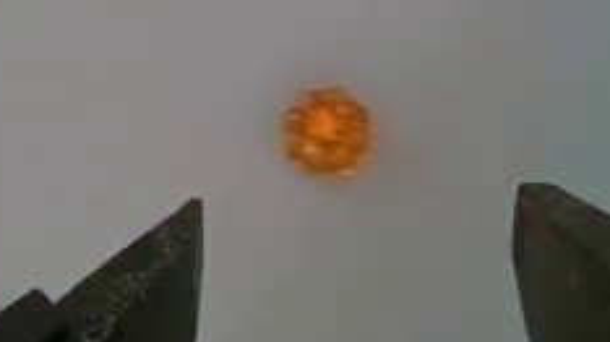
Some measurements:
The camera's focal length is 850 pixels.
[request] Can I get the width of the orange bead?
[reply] Best guess: 2.3cm.
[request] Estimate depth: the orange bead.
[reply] It's roughly 21.9cm from the lens.
